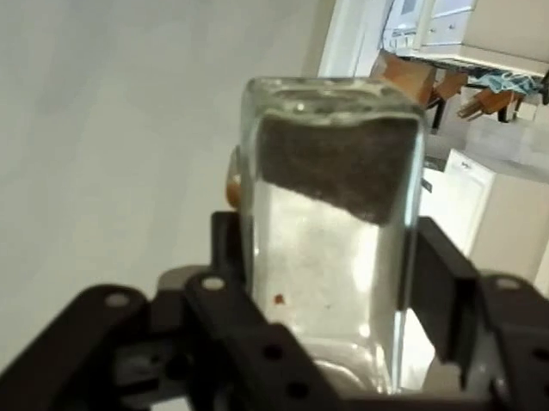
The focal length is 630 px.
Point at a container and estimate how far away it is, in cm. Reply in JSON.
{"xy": [319, 285], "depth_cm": 15.2}
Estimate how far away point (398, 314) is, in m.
0.15
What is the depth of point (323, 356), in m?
0.16
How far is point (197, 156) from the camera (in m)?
1.82
